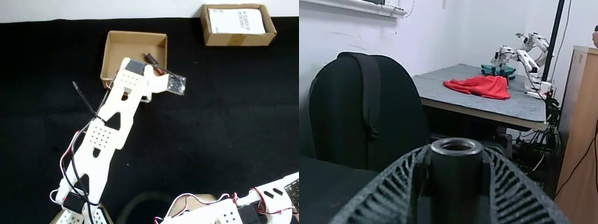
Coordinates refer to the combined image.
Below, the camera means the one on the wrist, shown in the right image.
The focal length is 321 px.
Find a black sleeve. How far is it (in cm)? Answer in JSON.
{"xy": [454, 183], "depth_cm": 12.1}
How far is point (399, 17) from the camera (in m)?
1.132
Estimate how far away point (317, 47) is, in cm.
77.7
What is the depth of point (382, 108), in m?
0.758
